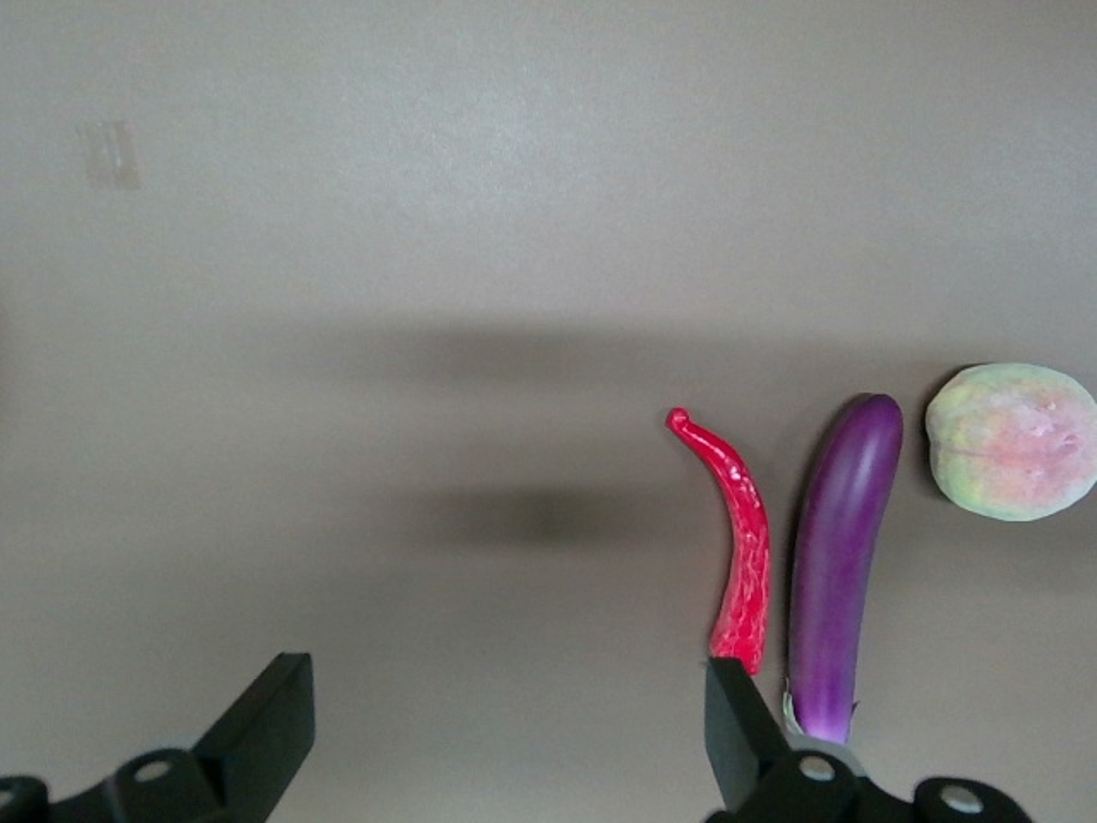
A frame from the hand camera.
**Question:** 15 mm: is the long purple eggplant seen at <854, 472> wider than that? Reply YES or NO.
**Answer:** YES.

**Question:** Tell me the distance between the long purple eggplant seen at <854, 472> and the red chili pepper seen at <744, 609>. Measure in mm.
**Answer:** 95 mm.

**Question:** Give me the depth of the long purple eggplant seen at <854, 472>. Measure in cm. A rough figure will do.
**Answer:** 33 cm.

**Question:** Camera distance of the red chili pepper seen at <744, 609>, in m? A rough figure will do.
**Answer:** 0.36 m.

